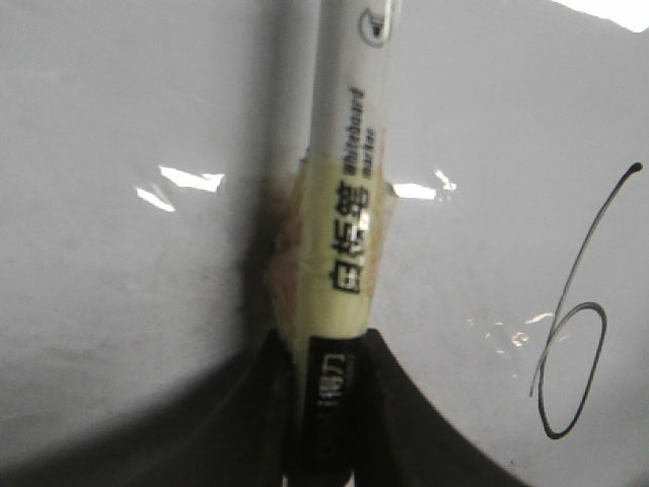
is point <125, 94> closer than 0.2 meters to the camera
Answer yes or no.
Yes
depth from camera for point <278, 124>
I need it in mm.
116
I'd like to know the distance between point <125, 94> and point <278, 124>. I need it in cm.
3.3
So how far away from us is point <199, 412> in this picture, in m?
0.120
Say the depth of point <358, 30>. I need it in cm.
8.8
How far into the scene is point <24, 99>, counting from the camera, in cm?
9.2
